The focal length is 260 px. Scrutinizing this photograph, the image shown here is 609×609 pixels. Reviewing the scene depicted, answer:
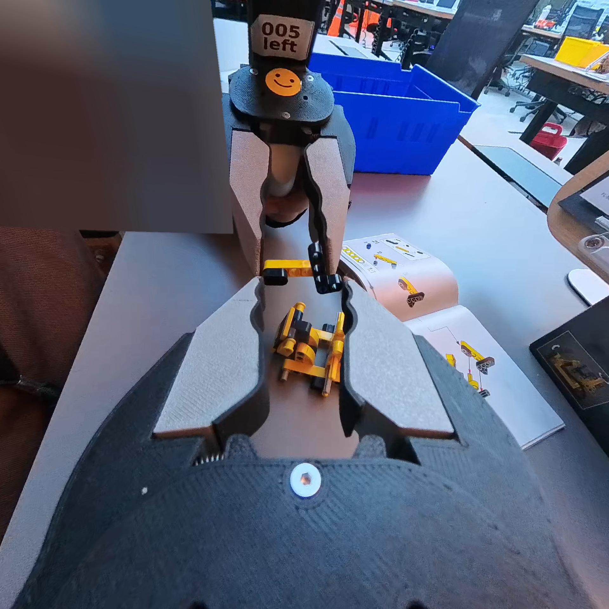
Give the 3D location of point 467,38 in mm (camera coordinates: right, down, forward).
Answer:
(743, -1213, 1165)

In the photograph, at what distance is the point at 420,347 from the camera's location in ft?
0.288

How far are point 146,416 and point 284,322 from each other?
12.0 cm

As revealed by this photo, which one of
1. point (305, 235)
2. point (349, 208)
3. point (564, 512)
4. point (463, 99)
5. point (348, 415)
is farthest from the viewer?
point (463, 99)

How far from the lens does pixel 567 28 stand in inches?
113.98

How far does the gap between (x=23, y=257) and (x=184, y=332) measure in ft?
0.402

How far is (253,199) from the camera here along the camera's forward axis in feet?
0.524

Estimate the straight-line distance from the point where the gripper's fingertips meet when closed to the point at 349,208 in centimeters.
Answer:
23.5

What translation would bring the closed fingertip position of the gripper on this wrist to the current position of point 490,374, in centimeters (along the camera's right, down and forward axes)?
(15.6, 7.2, 6.1)

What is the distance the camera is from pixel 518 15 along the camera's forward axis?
3.217 ft

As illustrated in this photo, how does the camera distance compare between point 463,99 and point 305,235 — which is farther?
point 463,99

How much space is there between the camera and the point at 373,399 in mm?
70

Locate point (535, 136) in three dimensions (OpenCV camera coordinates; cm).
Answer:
(186.8, -135.7, 206.5)

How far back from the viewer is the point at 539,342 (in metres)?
0.228

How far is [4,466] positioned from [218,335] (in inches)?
7.79

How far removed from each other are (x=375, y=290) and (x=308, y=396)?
10.8cm

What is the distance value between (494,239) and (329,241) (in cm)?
30.2

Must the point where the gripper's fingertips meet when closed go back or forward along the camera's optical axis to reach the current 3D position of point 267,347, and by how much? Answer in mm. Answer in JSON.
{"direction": "forward", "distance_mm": 57}

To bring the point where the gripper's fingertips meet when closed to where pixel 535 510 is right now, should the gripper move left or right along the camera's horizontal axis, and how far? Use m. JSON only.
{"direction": "right", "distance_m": 0.045}

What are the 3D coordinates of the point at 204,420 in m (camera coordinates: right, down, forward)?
(-0.025, 0.029, 0.064)

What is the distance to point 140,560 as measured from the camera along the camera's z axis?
40 millimetres

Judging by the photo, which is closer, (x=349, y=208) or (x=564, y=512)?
(x=564, y=512)

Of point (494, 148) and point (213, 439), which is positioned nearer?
point (213, 439)

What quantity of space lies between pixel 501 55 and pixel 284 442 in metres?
1.615

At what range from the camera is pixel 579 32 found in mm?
2825

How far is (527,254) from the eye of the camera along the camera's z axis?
1.077 feet

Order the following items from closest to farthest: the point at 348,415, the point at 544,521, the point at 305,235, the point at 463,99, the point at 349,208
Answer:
the point at 544,521 → the point at 348,415 → the point at 305,235 → the point at 349,208 → the point at 463,99
